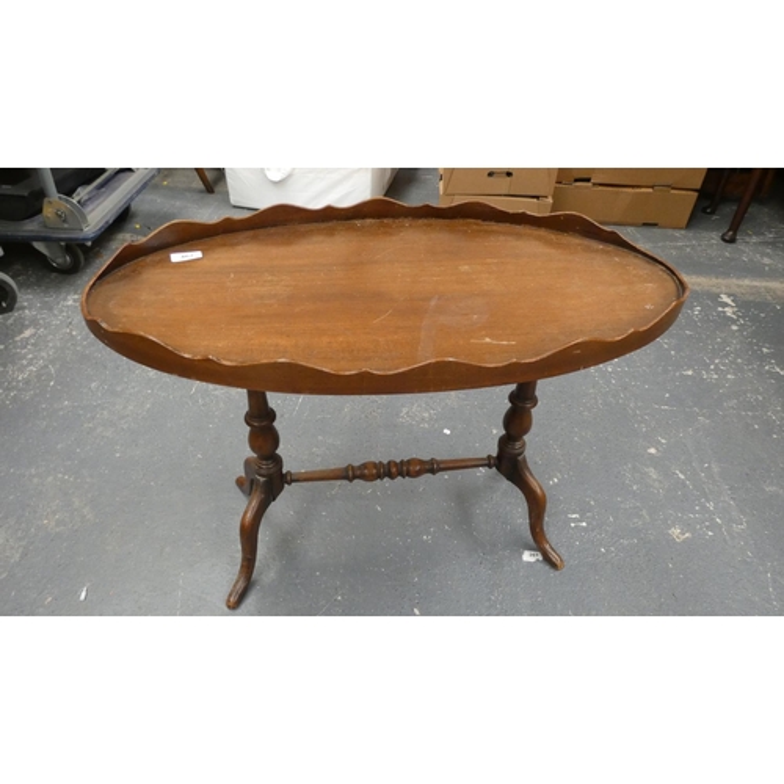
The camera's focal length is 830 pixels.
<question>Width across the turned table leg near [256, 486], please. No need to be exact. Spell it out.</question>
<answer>eight centimetres</answer>
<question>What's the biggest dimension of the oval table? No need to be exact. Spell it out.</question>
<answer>eighty-five centimetres</answer>
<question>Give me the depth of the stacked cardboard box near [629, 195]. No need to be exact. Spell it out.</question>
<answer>two hundred fifty-four centimetres</answer>
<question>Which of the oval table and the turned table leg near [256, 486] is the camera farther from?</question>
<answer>the turned table leg</answer>
